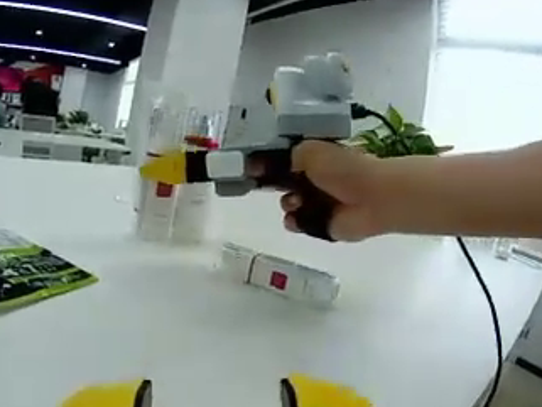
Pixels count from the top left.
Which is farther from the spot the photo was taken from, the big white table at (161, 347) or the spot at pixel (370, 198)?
The spot at pixel (370, 198).

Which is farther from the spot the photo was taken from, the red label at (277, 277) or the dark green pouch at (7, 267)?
The red label.

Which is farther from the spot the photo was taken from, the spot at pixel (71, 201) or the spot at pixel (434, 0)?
The spot at pixel (434, 0).

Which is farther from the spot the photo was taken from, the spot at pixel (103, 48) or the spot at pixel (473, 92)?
The spot at pixel (103, 48).

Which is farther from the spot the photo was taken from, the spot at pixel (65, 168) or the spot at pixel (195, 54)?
The spot at pixel (195, 54).

